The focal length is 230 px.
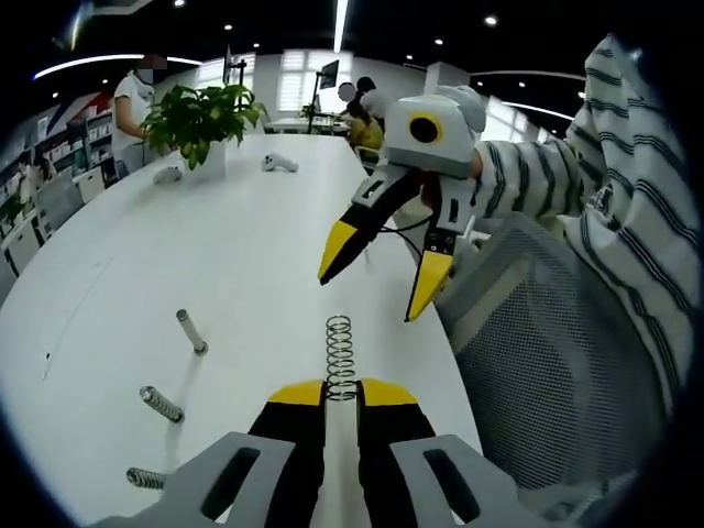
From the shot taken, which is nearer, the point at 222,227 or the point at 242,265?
the point at 242,265

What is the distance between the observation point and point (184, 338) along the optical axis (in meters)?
0.207

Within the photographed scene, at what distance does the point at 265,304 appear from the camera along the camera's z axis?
0.266 metres

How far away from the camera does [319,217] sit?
454mm

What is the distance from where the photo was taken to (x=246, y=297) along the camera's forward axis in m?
0.270

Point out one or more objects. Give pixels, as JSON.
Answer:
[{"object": "mesh chair", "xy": [527, 331]}, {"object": "spring", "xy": [340, 351]}]

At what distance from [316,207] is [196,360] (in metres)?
0.389

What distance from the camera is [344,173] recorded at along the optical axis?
73.5 cm

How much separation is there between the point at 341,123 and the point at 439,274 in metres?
3.248

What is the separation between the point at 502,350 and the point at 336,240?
230 mm

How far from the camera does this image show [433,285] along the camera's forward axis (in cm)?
14.2

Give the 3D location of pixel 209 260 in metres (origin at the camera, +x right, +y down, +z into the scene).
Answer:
(-0.210, -0.022, 0.313)

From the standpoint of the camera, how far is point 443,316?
0.978ft

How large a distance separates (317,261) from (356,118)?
2719 mm

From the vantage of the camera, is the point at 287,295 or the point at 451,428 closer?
the point at 451,428

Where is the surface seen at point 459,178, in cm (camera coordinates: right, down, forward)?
(9.6, -8.2, 17.0)

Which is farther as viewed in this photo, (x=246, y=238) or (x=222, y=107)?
(x=222, y=107)

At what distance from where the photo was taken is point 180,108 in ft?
1.214
